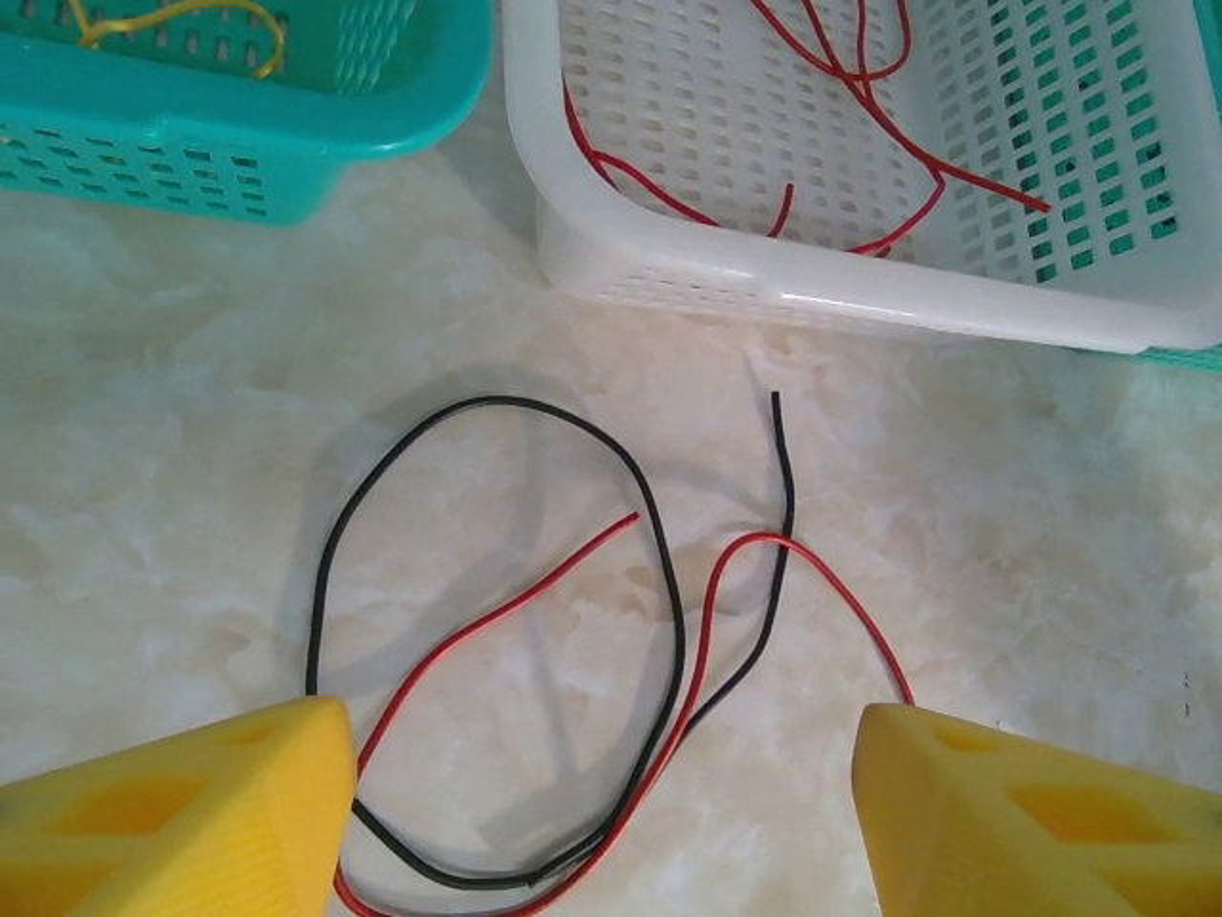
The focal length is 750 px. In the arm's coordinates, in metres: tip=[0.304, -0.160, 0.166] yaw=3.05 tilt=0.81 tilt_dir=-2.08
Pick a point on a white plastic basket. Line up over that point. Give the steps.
White plastic basket: at (764, 287)
Spot straight below the gripper: (408, 699)
Error right in the picture ≈ 0.061 m
Error up in the picture ≈ 0.098 m
Picture right, in the arm's axes = (cos(yaw), sin(yaw)) = (cos(3.05), sin(3.05)) = (-0.996, 0.091)
Picture up, in the arm's axes = (-sin(yaw), cos(yaw)) = (-0.091, -0.996)
Move = error right × picture right + error up × picture up = 0.061 × (-0.996, 0.091) + 0.098 × (-0.091, -0.996) = (-0.070, -0.092) m
Goal = tip + move = (0.304, -0.160) + (-0.070, -0.092) = (0.234, -0.252) m
Distance to move = √((-0.070)² + (-0.092)²) = 0.116 m
Lined up to begin with (within 0.02 m)? 0.116 ≥ 0.02, so no
